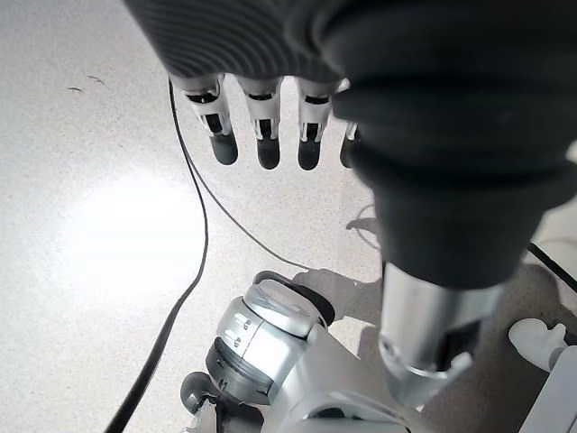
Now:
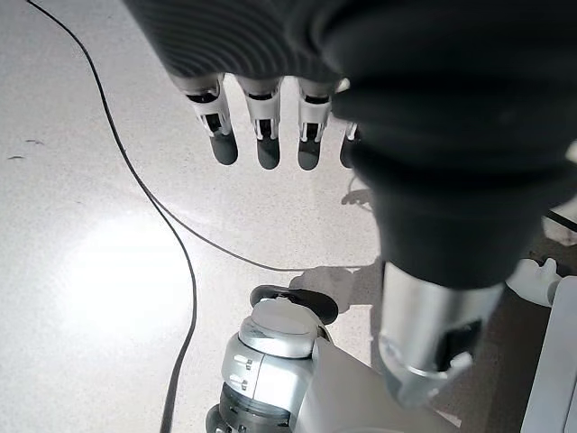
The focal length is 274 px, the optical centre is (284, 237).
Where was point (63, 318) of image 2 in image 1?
[76, 249]
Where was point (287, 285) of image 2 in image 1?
[291, 278]
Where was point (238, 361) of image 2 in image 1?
[237, 319]
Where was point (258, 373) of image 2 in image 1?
[253, 335]
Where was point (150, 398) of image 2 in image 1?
[134, 346]
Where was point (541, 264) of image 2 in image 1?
[550, 328]
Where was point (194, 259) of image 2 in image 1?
[211, 228]
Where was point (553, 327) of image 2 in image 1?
[546, 392]
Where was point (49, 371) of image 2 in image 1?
[49, 294]
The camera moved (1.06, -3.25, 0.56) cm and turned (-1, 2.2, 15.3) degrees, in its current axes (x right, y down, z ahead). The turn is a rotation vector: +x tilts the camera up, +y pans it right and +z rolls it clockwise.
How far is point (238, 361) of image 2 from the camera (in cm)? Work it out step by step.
Same point in image 1: (237, 319)
Lens distortion: small
Corrected for the turn = (237, 319) rotated by (1, -2.2, -15.3) degrees = (249, 325)
Disparity in y = 325 - 361 = -36 px
Pixels from centre = 325 - 237 = 88 px
Depth = (focal length * move down - pixels from centre * move ahead) / disparity = (274 * (-3.25) - 88 * 0.56) / (-36) = (-890.5 - 49.28) / (-36) = -939.78 / (-36) = 26.1 cm
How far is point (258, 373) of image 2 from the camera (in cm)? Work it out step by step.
Same point in image 1: (253, 335)
Lens distortion: small
Corrected for the turn = (253, 335) rotated by (1, -2.2, -15.3) degrees = (269, 336)
Disparity in y = 336 - 373 = -37 px
Pixels from centre = 336 - 237 = 99 px
Depth = (focal length * move down - pixels from centre * move ahead) / disparity = (274 * (-3.25) - 99 * 0.56) / (-37) = (-890.5 - 55.44) / (-37) = -945.94 / (-37) = 25.6 cm
